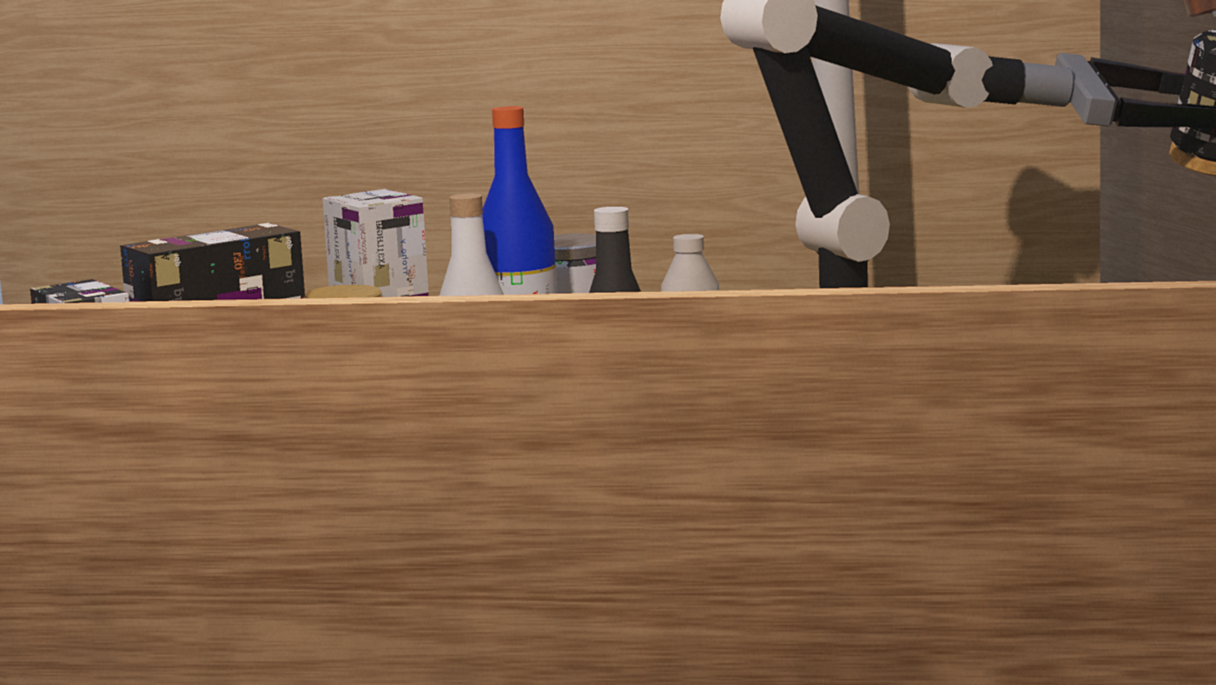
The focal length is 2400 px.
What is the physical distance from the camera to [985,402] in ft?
5.465

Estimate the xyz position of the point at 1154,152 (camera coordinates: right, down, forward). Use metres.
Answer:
(1.441, -0.500, 6.335)

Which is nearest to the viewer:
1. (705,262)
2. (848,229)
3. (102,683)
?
(102,683)

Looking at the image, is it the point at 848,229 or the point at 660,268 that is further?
the point at 660,268

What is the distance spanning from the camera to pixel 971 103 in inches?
94.54

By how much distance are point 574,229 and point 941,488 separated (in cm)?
114.6

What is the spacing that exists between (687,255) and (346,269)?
338 millimetres

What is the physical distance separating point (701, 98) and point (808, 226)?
525 mm

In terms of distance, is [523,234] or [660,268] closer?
[523,234]

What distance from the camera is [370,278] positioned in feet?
7.726

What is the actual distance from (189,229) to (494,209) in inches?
26.44

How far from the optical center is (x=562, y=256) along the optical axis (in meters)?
2.458

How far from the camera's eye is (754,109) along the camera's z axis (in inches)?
106.94

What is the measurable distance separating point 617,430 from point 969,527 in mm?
257

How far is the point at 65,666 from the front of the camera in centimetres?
179.5

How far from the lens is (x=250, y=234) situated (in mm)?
2256

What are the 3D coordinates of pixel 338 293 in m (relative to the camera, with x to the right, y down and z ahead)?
(-0.259, -0.047, 2.310)

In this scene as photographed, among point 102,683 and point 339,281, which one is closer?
point 102,683

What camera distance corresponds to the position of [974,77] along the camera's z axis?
2.398m

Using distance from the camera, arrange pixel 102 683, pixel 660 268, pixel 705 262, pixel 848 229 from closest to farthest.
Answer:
pixel 102 683 → pixel 848 229 → pixel 705 262 → pixel 660 268

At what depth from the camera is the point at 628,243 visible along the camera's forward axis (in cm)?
211.5

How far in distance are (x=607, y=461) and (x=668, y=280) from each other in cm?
68.5

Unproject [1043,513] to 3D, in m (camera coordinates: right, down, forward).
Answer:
(0.304, 0.119, 1.679)
